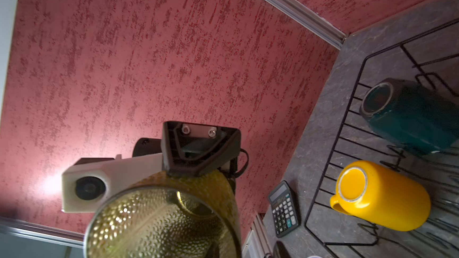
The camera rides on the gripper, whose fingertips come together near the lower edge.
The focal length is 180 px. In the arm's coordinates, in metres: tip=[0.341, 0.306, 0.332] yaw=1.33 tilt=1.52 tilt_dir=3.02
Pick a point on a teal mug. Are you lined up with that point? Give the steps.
Teal mug: pixel (414, 116)
Going straight down, the gripper lands: below the image
Error right in the image ≈ 0.096 m
Error up in the image ≈ 0.174 m
Image right, in the arm's axes = (cos(yaw), sin(yaw)) = (cos(1.33), sin(1.33)) = (0.238, 0.971)
Image up, in the arm's axes = (-sin(yaw), cos(yaw)) = (-0.971, 0.238)
Move = error right · image right + error up · image up = 0.096 · (0.238, 0.971) + 0.174 · (-0.971, 0.238) = (-0.146, 0.135) m
Goal = tip + move = (0.341, 0.306) + (-0.146, 0.135) = (0.195, 0.441) m
Length of the move = √((-0.146)² + 0.135²) = 0.199 m
Lined up (within 0.02 m)? 0.199 ≥ 0.02, so no
